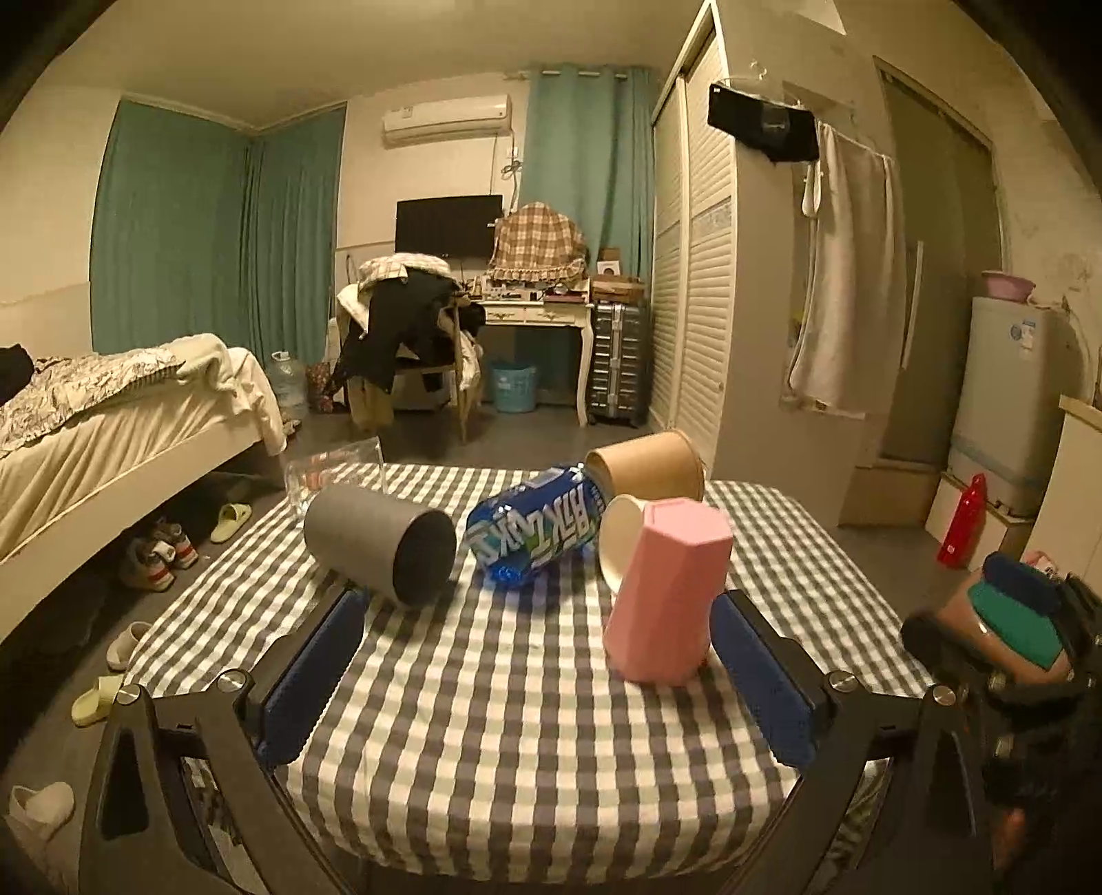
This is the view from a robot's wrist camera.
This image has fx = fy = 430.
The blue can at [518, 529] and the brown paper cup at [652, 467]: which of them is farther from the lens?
The brown paper cup.
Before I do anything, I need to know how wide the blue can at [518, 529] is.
Approx. 5.8 cm.
